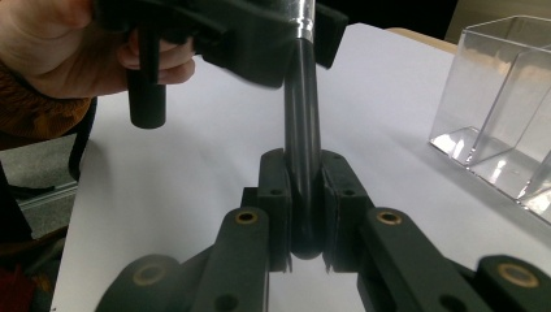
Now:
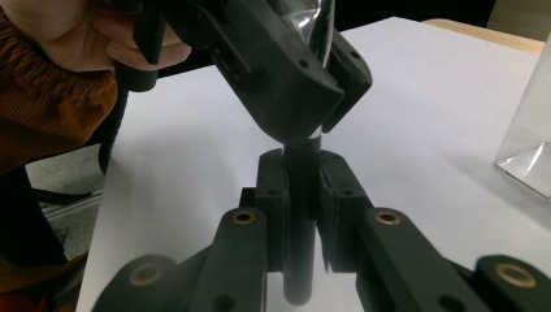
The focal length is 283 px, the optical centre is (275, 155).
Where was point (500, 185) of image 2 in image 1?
[433, 158]
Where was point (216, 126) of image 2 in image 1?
[193, 109]
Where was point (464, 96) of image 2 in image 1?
[412, 91]
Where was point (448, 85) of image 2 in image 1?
[401, 81]
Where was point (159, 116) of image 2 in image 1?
hidden
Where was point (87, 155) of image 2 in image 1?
[51, 148]
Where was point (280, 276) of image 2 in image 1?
hidden
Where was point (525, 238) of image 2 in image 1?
[445, 195]
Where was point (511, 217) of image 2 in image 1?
[437, 181]
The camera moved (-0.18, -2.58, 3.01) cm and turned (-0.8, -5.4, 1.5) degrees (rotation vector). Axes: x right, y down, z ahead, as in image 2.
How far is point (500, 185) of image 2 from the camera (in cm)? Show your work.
In image 1: (433, 158)
Lens distortion: small
Corrected for the turn = (433, 158) rotated by (0.8, 5.4, -1.5) degrees = (470, 149)
Disparity in y = 149 − 185 = -36 px
Pixels from centre = 149 − 155 = -6 px
Depth = (focal length × move down − pixels from centre × move ahead) ÷ disparity = (283 × (-2.58) − (-6) × 3.01) ÷ (-36) = (-730.14 − (-18.06)) ÷ (-36) = -712.08 ÷ (-36) = 19.8 cm
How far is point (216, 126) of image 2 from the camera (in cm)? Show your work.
In image 1: (193, 109)
Lens distortion: small
Corrected for the turn = (193, 109) rotated by (0.8, 5.4, -1.5) degrees = (220, 108)
Disparity in y = 108 − 126 = -18 px
Pixels from centre = 108 − 155 = -47 px
Depth = (focal length × move down − pixels from centre × move ahead) ÷ disparity = (283 × (-2.58) − (-47) × 3.01) ÷ (-18) = (-730.14 − (-141.47)) ÷ (-18) = -588.67 ÷ (-18) = 32.7 cm
